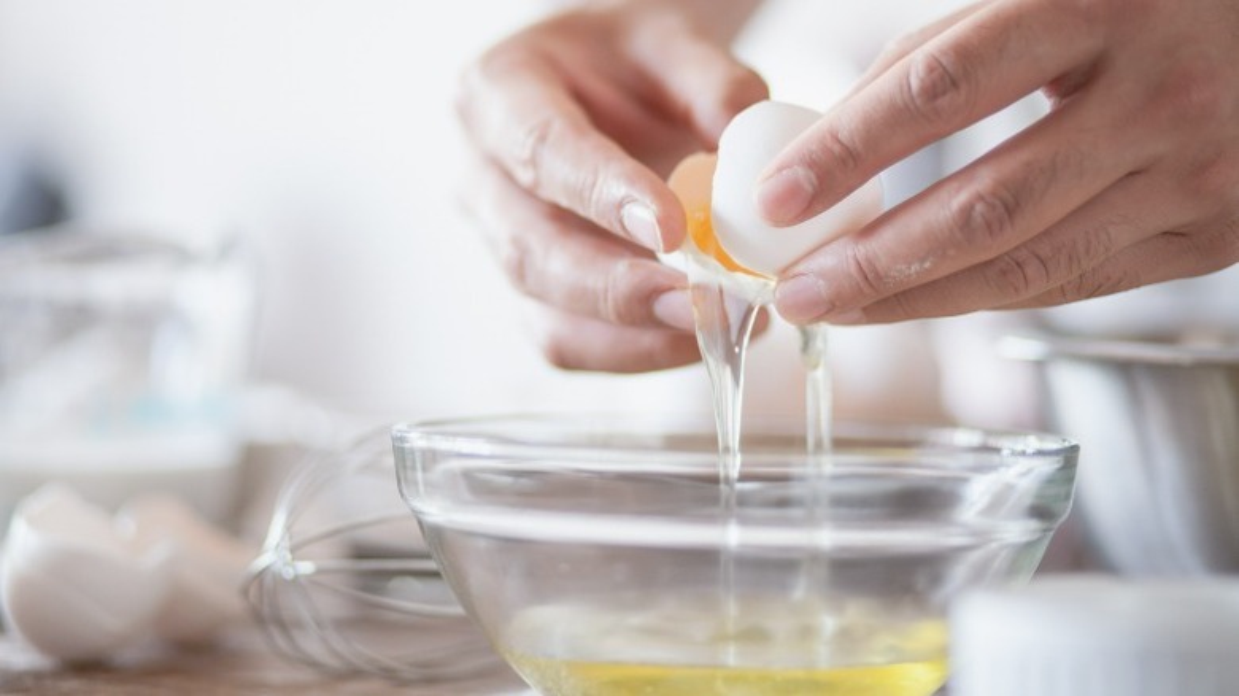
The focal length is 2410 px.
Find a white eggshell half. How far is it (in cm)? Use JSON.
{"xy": [742, 183], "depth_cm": 58.8}
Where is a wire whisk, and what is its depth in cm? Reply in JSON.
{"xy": [359, 576], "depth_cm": 82.8}
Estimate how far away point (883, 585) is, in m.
0.556
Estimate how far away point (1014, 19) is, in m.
0.553
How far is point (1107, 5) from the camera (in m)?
0.555
